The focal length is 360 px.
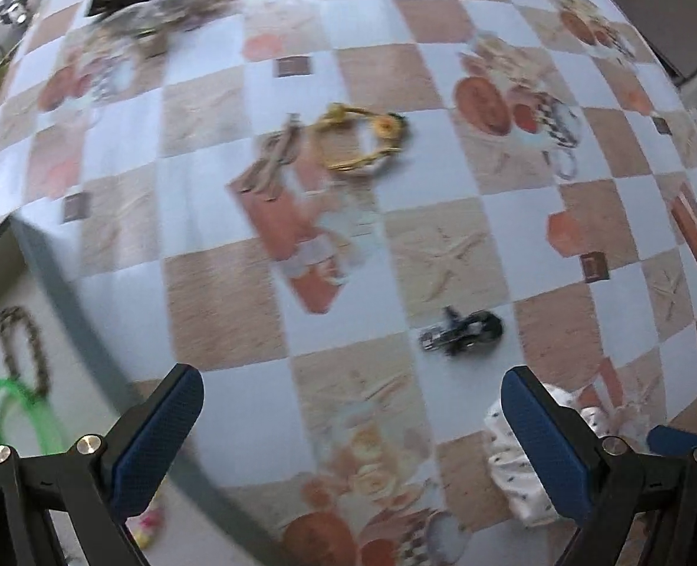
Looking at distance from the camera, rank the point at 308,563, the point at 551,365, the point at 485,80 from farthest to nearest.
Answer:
the point at 485,80, the point at 551,365, the point at 308,563

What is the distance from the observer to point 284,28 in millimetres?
226

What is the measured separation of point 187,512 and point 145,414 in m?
0.131

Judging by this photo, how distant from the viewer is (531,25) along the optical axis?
247mm

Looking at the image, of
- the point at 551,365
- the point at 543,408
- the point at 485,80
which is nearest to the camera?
the point at 543,408

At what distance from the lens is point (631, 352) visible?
0.197 metres

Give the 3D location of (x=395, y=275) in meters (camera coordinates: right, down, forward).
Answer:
(0.026, -0.004, 0.197)

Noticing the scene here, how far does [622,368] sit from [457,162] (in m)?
0.183

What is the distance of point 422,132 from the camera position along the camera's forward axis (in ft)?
0.703

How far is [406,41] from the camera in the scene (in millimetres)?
230

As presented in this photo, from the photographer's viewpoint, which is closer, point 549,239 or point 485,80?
point 549,239

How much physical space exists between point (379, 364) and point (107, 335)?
0.159m

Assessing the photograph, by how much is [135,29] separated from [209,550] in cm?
36.2

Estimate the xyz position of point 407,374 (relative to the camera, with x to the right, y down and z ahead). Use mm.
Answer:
(31, 49, 188)

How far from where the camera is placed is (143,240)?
0.627 ft

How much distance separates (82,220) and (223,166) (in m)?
0.104

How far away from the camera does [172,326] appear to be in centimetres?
18.4

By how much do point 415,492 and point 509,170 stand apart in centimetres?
20.5

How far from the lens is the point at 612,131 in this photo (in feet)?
0.753

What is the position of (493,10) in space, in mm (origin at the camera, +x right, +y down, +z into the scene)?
(135, -249, 247)

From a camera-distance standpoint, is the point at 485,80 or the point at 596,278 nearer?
the point at 596,278

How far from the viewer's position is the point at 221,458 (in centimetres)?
17.3

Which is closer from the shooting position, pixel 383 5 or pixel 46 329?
pixel 46 329
